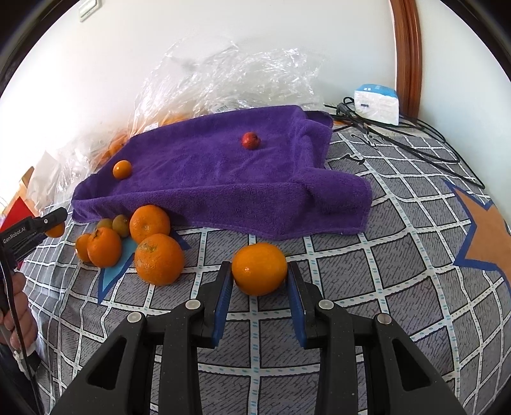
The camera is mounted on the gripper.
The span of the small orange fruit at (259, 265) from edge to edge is 3.0 cm.
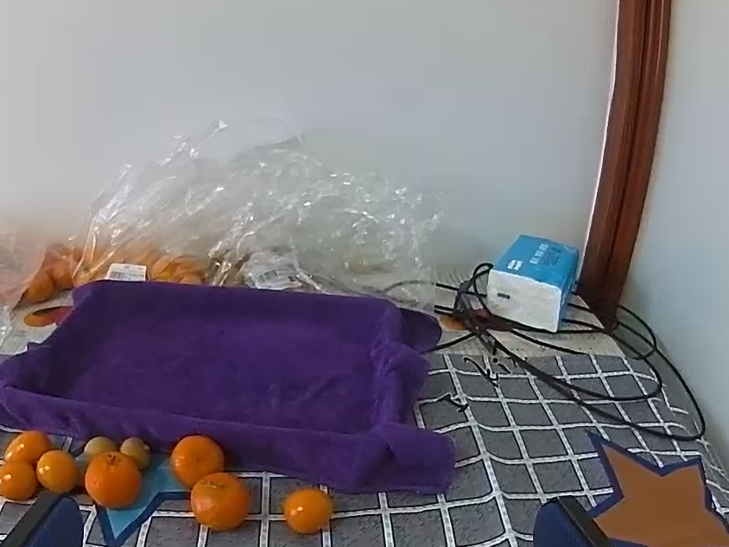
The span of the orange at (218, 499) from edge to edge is 4.0 cm.
